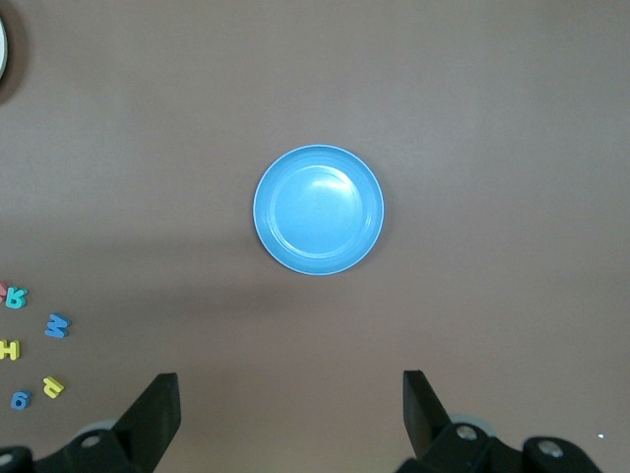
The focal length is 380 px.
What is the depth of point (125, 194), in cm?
60.0
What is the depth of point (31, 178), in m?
0.600
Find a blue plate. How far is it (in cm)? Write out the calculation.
Position in the image: (318, 201)
Edge pixels: (253, 209), (383, 209)
Size in pixels = 383 - 253 = 130 px
True size ≈ 19.6 cm
Depth = focal length × true size / size in pixels = 380 × 19.6 / 130 = 57.3 cm
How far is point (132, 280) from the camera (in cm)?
61.8
